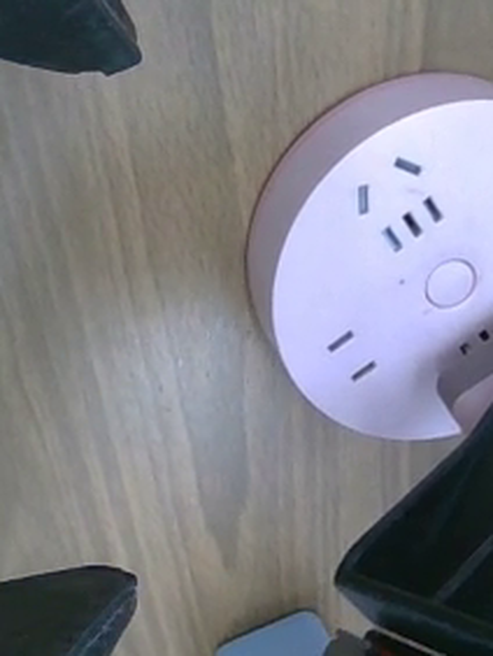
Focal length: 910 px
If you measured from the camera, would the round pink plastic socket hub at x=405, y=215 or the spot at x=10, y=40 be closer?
The spot at x=10, y=40
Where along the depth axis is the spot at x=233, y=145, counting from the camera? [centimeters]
Approx. 24.6 cm
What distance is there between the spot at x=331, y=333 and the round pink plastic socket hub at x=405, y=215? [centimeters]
Approx. 3.7 cm
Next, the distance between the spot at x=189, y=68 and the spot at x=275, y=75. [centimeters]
Approx. 2.3 cm
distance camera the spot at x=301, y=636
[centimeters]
Approx. 32.2 cm
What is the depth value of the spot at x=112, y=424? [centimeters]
Approx. 27.8 cm
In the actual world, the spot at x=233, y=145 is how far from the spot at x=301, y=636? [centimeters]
Approx. 17.8 cm
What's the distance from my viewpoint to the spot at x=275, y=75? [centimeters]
Approx. 23.9 cm
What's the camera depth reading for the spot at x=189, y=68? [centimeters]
Approx. 23.3 cm
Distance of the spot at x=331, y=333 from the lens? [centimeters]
Approx. 24.6 cm
